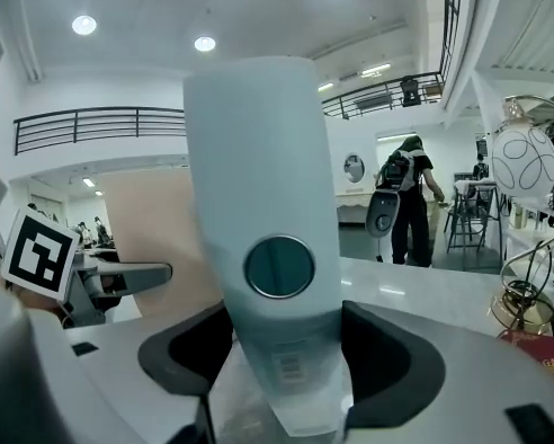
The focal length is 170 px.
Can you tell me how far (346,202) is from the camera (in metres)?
3.13

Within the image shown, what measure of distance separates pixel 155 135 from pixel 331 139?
4272 millimetres

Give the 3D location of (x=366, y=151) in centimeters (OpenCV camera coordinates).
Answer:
(180.6, -143.4, 302.4)

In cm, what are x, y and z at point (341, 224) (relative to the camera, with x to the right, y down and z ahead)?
(148.8, 6.8, 373.3)

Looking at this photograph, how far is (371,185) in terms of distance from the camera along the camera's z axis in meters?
3.06

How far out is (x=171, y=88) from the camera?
12.333 feet

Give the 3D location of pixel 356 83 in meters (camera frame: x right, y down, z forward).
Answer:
(3.419, -6.093, 5.743)

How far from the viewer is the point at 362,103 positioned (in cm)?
406.3

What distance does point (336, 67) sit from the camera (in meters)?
5.18

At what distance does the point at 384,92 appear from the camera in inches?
139.53

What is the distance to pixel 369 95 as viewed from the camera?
3807mm

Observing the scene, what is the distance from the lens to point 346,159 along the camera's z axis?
329.5cm

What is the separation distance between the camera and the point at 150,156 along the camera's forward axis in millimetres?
3495
